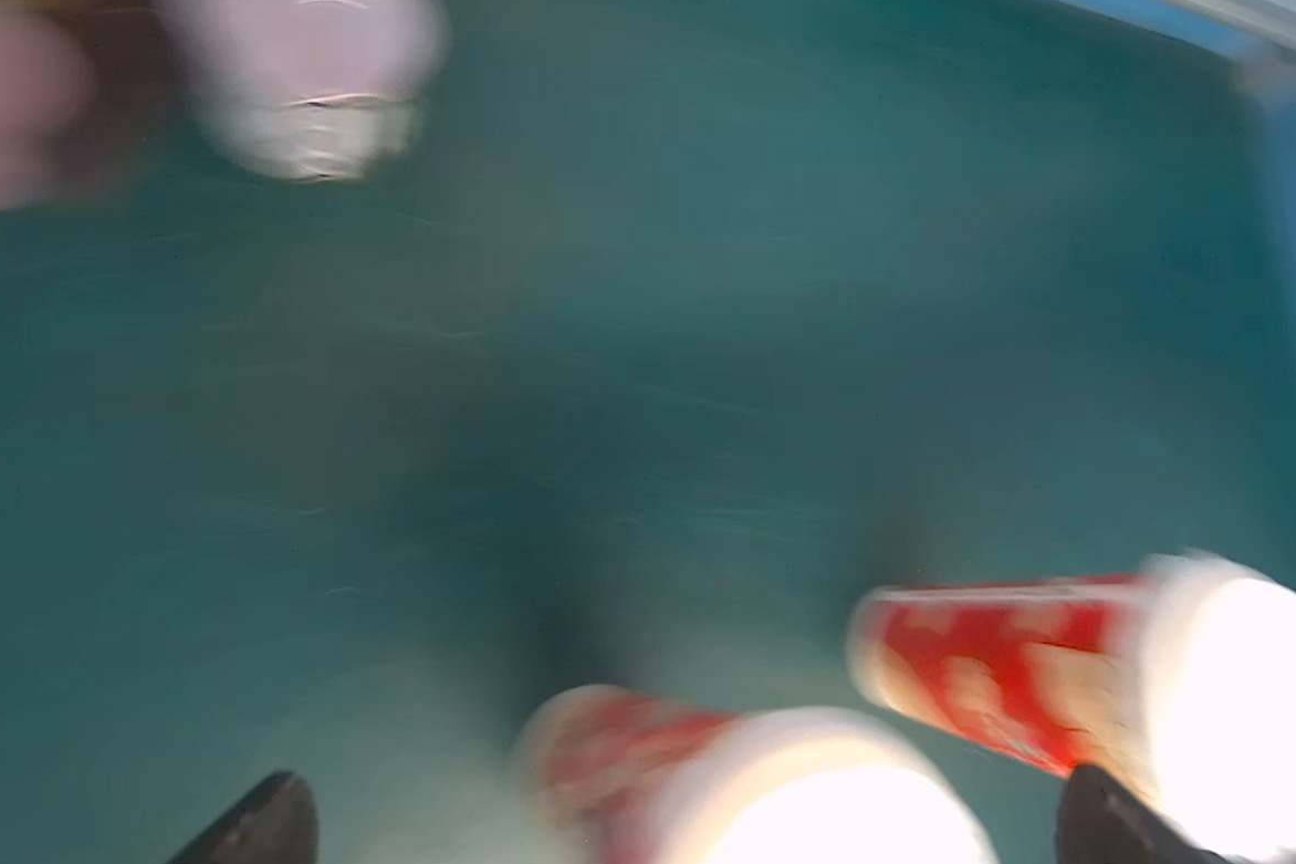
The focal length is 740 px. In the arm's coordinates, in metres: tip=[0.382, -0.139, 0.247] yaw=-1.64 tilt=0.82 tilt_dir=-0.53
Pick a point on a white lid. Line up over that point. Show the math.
White lid: at (1253, 699)
Going straight down, the gripper lands at: (434, 628)
Error right in the image: about 0.244 m
Error up in the image: about -0.019 m
Image right, in the arm's axes = (cos(yaw), sin(yaw)) = (cos(-1.64), sin(-1.64)) = (-0.069, -0.998)
Image up, in the arm's axes = (-sin(yaw), cos(yaw)) = (0.998, -0.069)
Move = error right * image right + error up * image up = 0.244 * (-0.069, -0.998) + (-0.019) * (0.998, -0.069) = (-0.036, -0.242) m
Goal = tip + move = (0.382, -0.139) + (-0.036, -0.242) = (0.346, -0.381) m
Length of the move = sqrt((-0.036)^2 + (-0.242)^2) = 0.245 m
Lined up before the move (within 0.02 m)? 0.245 >= 0.02, so no
